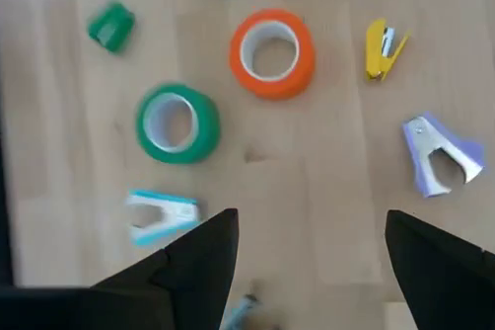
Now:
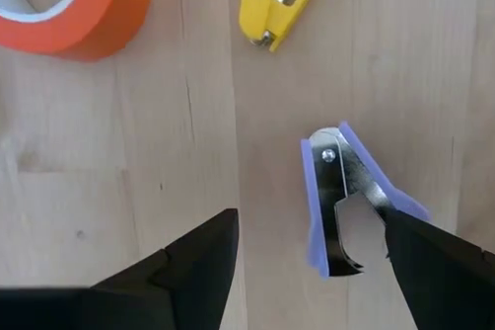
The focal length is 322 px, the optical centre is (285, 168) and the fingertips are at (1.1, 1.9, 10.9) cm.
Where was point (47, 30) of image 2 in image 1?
[276, 84]
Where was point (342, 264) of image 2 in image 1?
[437, 188]
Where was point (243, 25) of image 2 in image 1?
[368, 70]
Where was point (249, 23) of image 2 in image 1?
[371, 68]
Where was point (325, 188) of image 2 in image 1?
[421, 147]
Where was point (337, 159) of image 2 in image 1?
[425, 132]
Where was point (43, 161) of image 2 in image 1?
[257, 155]
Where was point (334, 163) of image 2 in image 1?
[424, 134]
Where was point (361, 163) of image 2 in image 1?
[439, 132]
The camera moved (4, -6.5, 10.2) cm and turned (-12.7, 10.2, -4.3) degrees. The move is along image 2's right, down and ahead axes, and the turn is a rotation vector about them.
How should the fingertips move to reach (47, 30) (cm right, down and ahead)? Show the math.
Same point in image 1: (276, 84)
Lens distortion: small
Without the rotation = (276, 84) rotated by (12.7, -10.2, 4.3) degrees = (224, -4)
Disparity in x = 224 - 47 = 177 px
Pixels from centre = 224 - 285 = -61 px
Depth = (focal length * move right - pixels from centre * move ahead) / disparity = (322 * 4 - (-61) * 10.2) / 177 = (1288 - (-622.2)) / 177 = 1910.2 / 177 = 10.8 cm
Right of the camera = (x - centre x) * depth / focal length = (47 - 285) * 10.8 / 322 = -8.0 cm
Down from the camera = (y - centre y) * depth / focal length = (30 - 168) * 10.8 / 322 = -4.6 cm
From the fingertips = (right, down, depth) - fingertips = (-8.0, -4.6, 10.8) - (1.1, 1.9, 10.9) = (-9.1, -6.5, -0.1) cm
Is that point where the fingertips would close? no
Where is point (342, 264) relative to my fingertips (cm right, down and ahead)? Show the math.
Same point in image 1: (437, 188)
Lens distortion: small
Without the rotation = (437, 188) rotated by (12.7, -10.2, 4.3) degrees = (373, 126)
Disparity in y = 126 - 264 = -138 px
Pixels from centre = 126 - 168 = -42 px
Depth = (focal length * move down - pixels from centre * move ahead) / disparity = (322 * (-6.5) - (-42) * 10.2) / (-138) = (-2093 - (-428.4)) / (-138) = -1664.6 / (-138) = 12.1 cm
Right of the camera = (x - centre x) * depth / focal length = (342 - 285) * 12.1 / 322 = 2.1 cm
Down from the camera = (y - centre y) * depth / focal length = (264 - 168) * 12.1 / 322 = 3.6 cm
From the fingertips = (right, down, depth) - fingertips = (2.1, 3.6, 12.1) - (1.1, 1.9, 10.9) = (1.0, 1.7, 1.2) cm
Is that point where the fingertips would close? no
